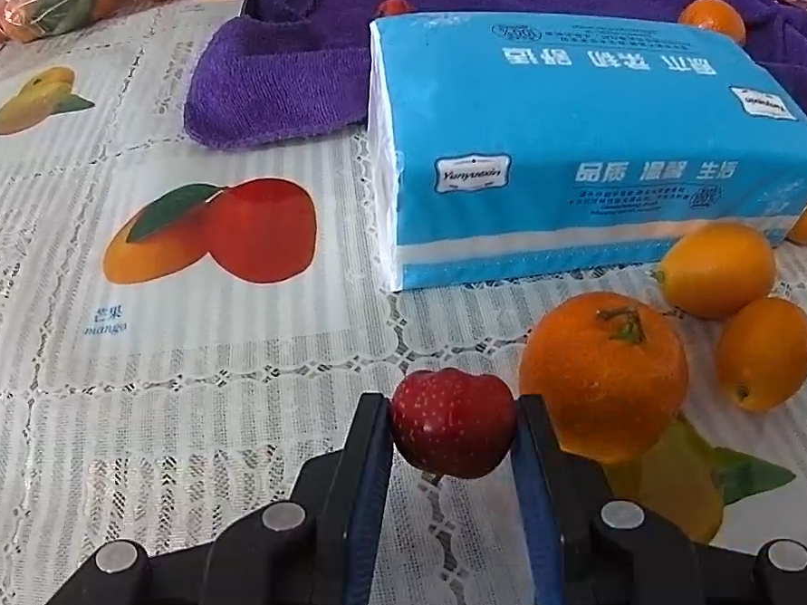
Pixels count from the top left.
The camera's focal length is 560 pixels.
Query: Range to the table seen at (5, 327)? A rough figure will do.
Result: 0.16 metres
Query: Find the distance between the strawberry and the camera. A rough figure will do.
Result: 0.10 metres
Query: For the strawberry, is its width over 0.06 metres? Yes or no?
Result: no
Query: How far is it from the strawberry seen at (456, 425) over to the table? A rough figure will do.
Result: 0.17 metres
